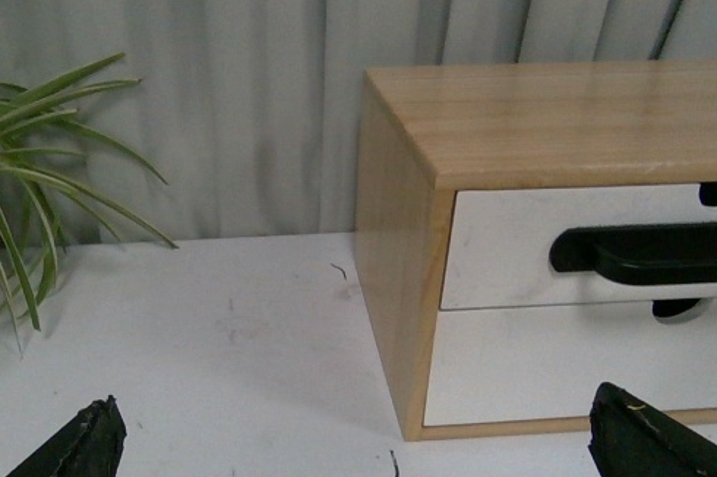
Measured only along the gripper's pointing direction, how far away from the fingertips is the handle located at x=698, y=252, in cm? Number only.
20.5

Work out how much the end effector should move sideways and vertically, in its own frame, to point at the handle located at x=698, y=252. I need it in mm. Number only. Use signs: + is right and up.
(+221, -84)

